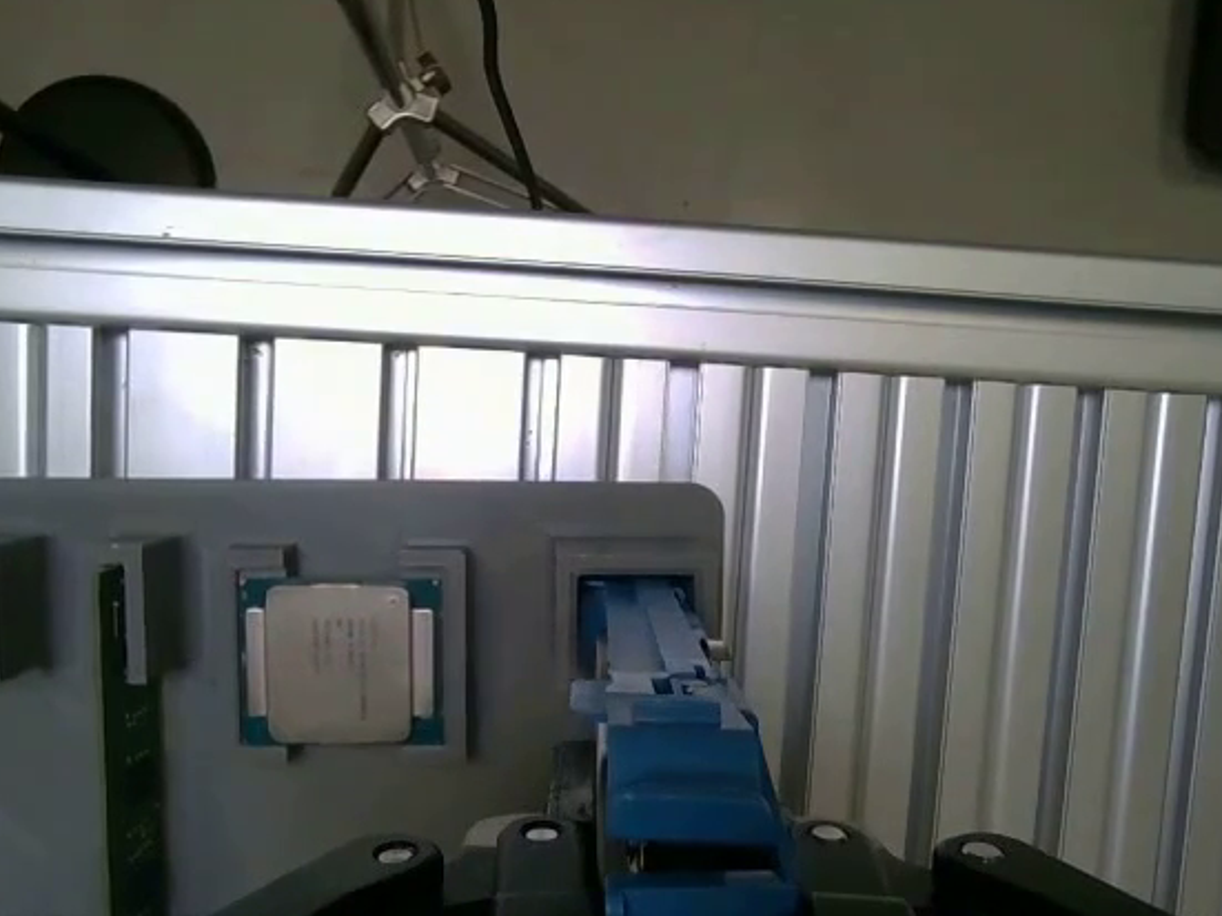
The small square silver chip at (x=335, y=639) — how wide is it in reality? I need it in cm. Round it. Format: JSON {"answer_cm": 4}
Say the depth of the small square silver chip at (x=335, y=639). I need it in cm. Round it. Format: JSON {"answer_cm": 22}
